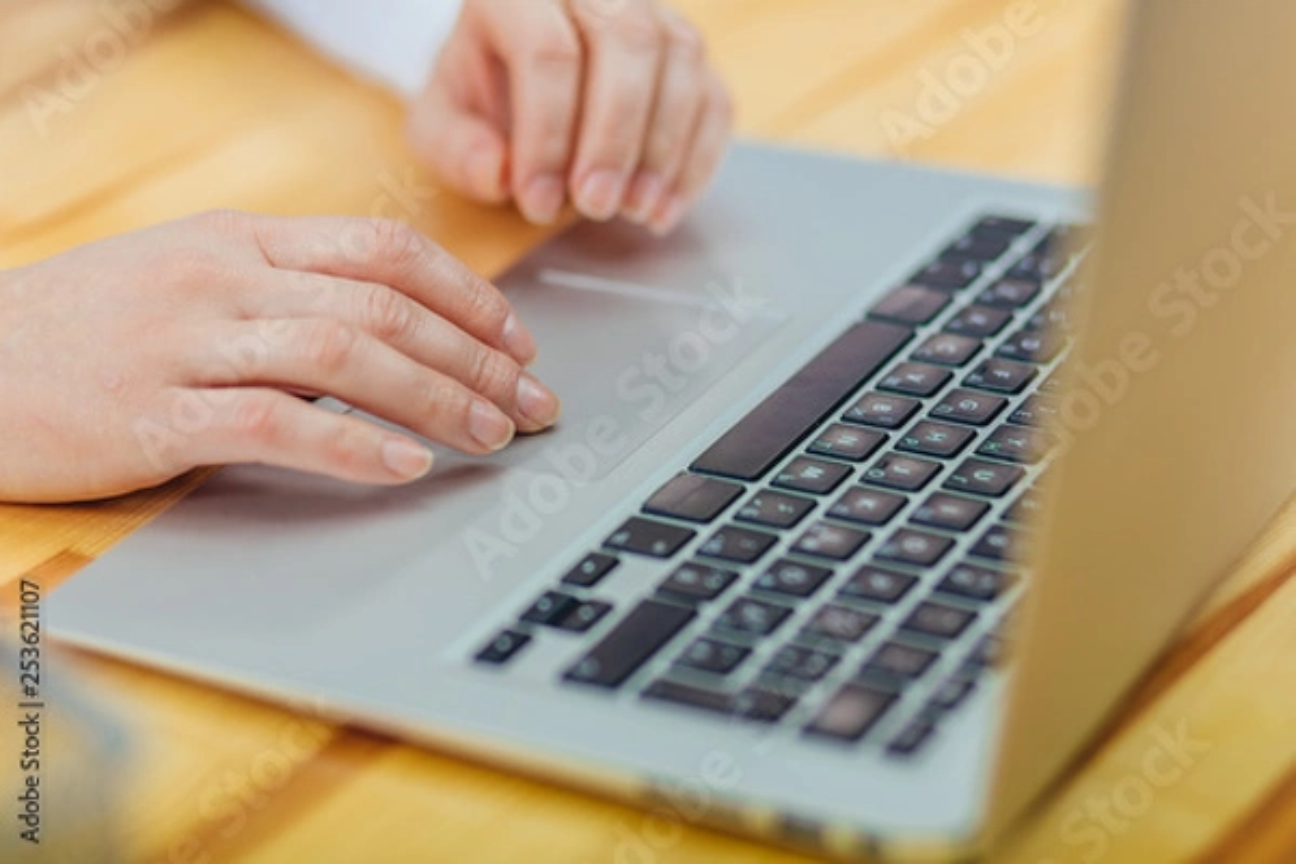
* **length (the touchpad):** 108 millimetres
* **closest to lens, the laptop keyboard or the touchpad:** the laptop keyboard
